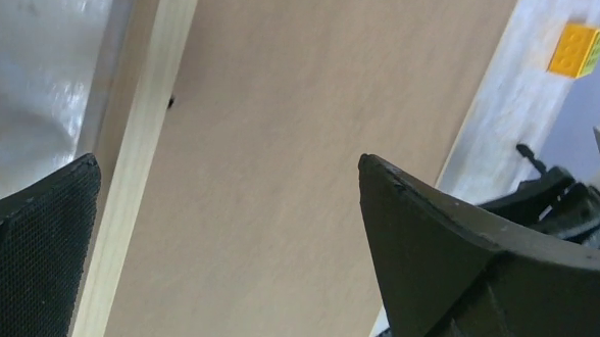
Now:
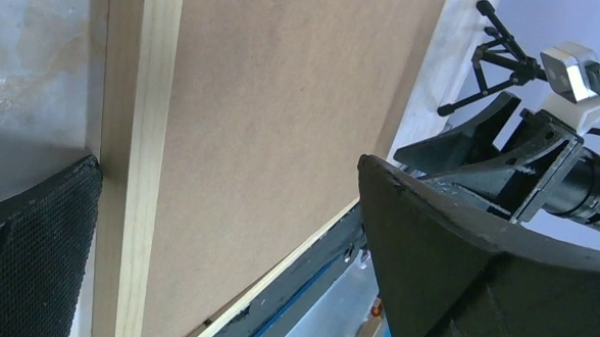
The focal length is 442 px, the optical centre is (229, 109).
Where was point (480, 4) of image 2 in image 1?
[519, 147]
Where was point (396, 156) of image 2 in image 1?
hidden
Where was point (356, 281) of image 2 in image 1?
out of view
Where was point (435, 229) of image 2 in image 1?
on the gripper
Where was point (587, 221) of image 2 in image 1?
out of view
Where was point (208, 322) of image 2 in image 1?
out of view
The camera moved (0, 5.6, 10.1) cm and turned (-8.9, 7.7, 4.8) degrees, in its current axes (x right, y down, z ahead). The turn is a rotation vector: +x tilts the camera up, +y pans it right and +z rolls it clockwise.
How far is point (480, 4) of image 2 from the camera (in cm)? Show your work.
Match in image 1: (519, 147)
Lens distortion: small
With the camera's turn undone = (519, 147) rotated by (8.9, -7.7, -4.8) degrees = (440, 58)
Shift in y = 58 - 4 = 54 px
Pixels from centre = 58 - 109 = -51 px
Depth = (focal length · move down - pixels from centre · move ahead) / shift = (442 · 5.6 - (-51) · 10.1) / 54 = (2475.2 - (-515.1)) / 54 = 2990.3 / 54 = 55.4 cm
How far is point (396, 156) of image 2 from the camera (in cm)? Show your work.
Match in image 1: hidden, so can't triangulate
Estimated depth ≈ 43.5 cm
